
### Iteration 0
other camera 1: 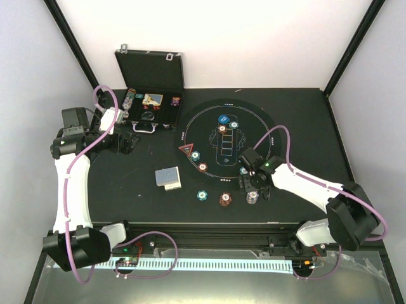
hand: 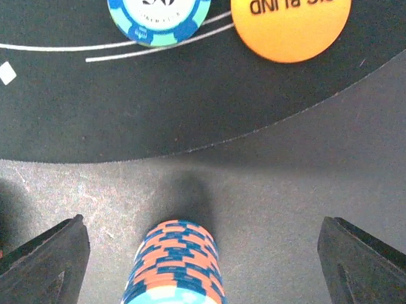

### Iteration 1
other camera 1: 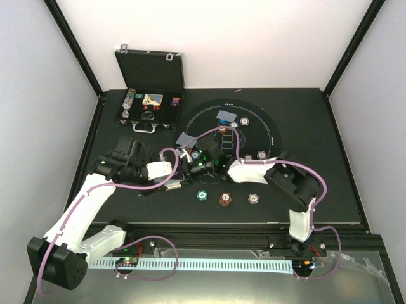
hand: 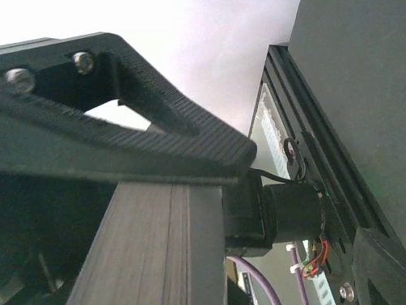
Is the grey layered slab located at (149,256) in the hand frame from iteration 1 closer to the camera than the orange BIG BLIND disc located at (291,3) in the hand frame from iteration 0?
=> yep
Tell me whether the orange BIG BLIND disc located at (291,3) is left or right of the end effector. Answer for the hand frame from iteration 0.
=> right
